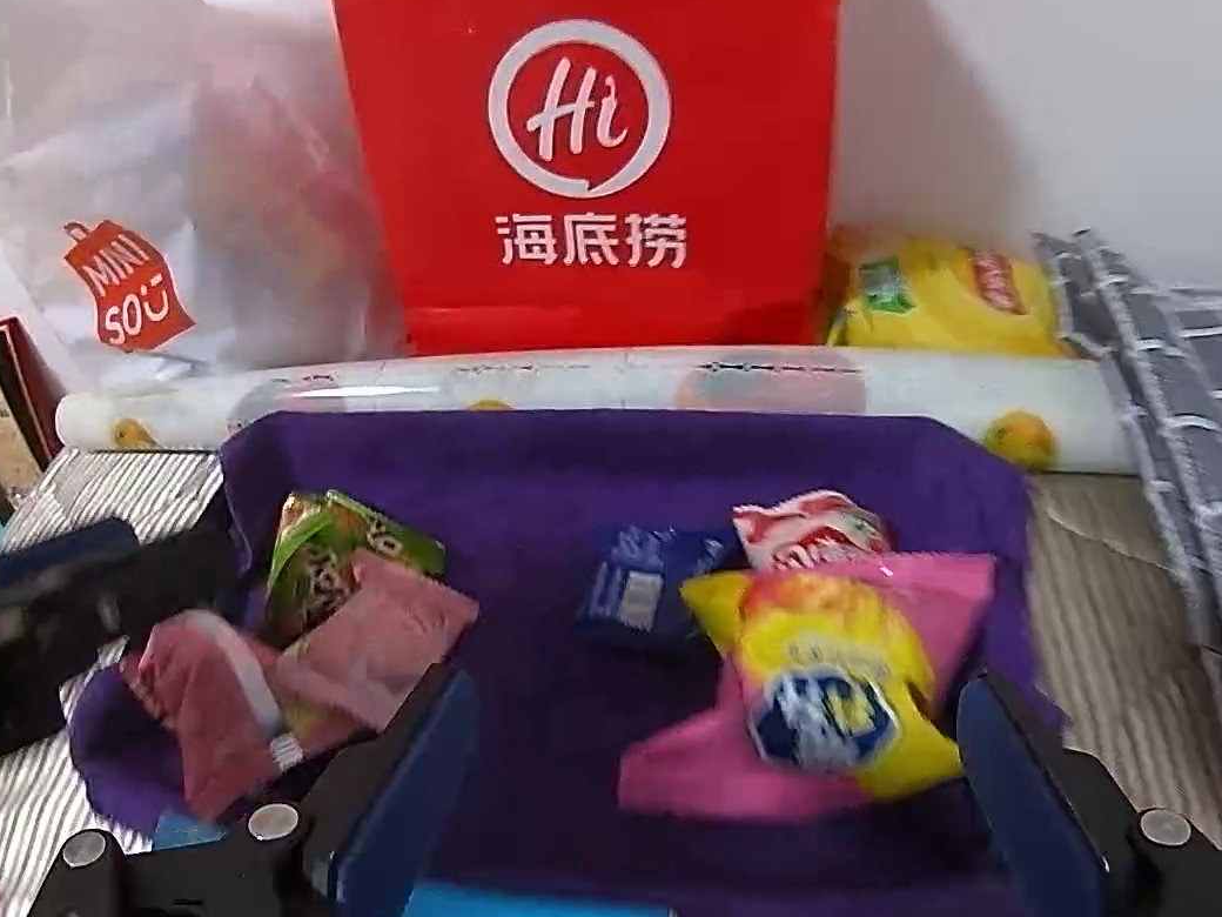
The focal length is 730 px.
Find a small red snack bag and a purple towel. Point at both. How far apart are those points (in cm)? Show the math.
Small red snack bag: at (819, 526), depth ≈ 28.2 cm
Purple towel: at (518, 494), depth ≈ 31.6 cm
Difference across the image ≈ 13.0 cm
Depth difference = 31.6 − 28.2 = 3.4 cm
Total distance = √(difference across the image² + depth difference²) = √(13.0² + 3.4²) = 13.4 cm
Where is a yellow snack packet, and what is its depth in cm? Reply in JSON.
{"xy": [832, 674], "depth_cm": 18.4}
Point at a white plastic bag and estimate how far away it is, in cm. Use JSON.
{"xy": [179, 218], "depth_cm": 27.5}
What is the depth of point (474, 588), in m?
0.281
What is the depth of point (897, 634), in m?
0.196
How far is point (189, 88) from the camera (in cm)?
24.9
